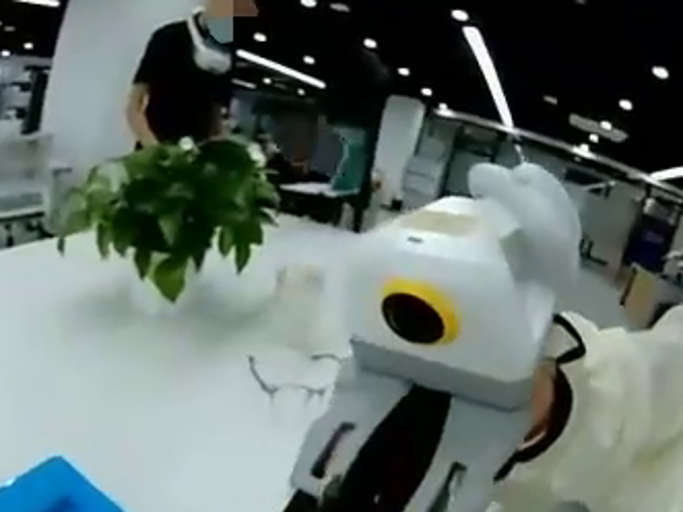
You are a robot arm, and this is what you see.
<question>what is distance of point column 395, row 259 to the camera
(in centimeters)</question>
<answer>13.6</answer>
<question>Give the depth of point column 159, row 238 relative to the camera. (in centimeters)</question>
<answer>65.7</answer>
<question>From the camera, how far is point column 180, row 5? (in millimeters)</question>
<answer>2928</answer>
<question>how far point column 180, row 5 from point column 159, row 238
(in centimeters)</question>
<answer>319.8</answer>
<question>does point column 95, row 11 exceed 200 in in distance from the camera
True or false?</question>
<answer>False.</answer>
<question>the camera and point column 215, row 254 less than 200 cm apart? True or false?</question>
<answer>True.</answer>
